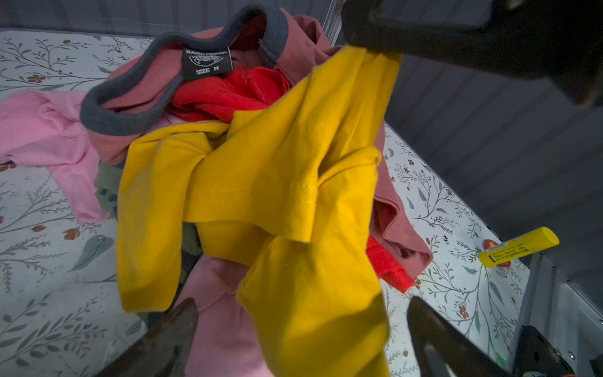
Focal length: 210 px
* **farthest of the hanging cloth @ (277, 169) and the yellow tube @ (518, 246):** the yellow tube
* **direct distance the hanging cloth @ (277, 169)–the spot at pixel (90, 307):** 8 inches
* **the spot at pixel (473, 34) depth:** 3 inches
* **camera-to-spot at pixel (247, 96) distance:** 6 inches
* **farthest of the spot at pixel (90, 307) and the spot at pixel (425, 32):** the spot at pixel (90, 307)
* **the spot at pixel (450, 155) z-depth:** 20 inches
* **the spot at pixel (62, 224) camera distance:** 8 inches
